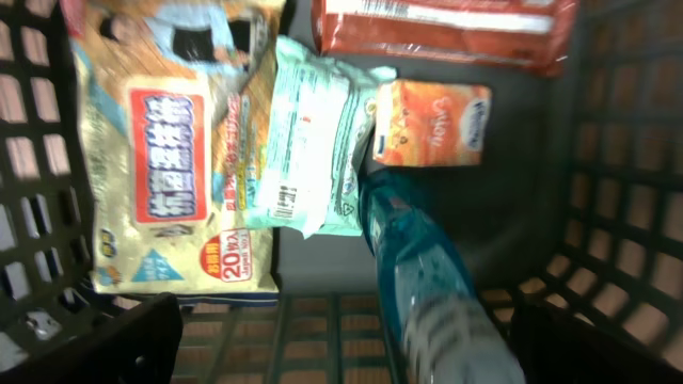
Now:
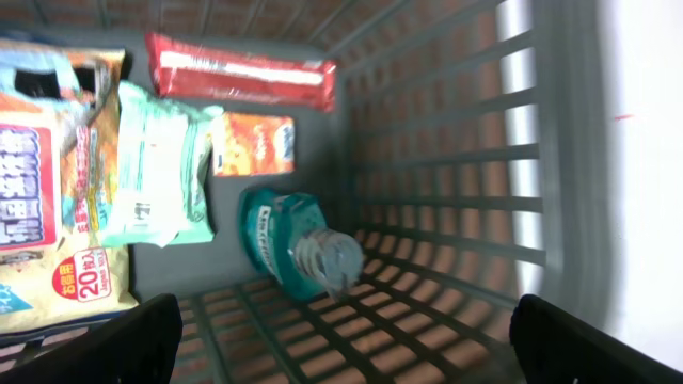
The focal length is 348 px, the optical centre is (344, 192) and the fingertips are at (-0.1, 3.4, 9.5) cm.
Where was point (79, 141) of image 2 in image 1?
[230, 111]
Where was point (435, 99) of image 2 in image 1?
out of view
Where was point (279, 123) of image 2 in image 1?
[469, 96]
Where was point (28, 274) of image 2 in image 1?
[180, 249]
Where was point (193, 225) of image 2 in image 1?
[341, 218]
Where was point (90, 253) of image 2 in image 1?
[234, 234]
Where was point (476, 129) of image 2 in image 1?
out of view
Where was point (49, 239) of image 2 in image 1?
[200, 214]
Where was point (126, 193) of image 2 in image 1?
[272, 174]
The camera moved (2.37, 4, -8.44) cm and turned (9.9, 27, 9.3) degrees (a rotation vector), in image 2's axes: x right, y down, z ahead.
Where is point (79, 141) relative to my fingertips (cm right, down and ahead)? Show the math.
Match in image 1: (230, 111)
Lens distortion: small
Without the rotation = (230, 111) rotated by (-9.9, -27, -9.3) degrees = (-11, 198)
Shift in x = -11 - 79 = -90 px
Pixels from centre = -11 - 344 = -355 px
Depth = (focal length * move right - pixels from centre * move ahead) / shift = (348 * 2.37 - (-355) * (-8.44)) / (-90) = (824.76 - 2996.2) / (-90) = -2171.44 / (-90) = 24.1 cm
Right of the camera: about -18.6 cm
Down from the camera: about -3.6 cm
Offset = (right, down, depth) - fingertips = (-18.6, -3.6, 24.1) - (-0.1, 3.4, 9.5) = (-18.5, -7.0, 14.6) cm
Between the fingers? no
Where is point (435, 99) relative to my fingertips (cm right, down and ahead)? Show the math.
Match in image 1: out of view, so can't triangulate
Depth: about 28.1 cm
Right of the camera = (x - centre x) * depth / focal length = (435 - 344) * 28.1 / 348 = 7.3 cm
Down from the camera = (y - centre y) * depth / focal length = (99 - 192) * 28.1 / 348 = -7.5 cm
Offset = (right, down, depth) - fingertips = (7.3, -7.5, 28.1) - (-0.1, 3.4, 9.5) = (7.4, -10.9, 18.6) cm
Between the fingers? no
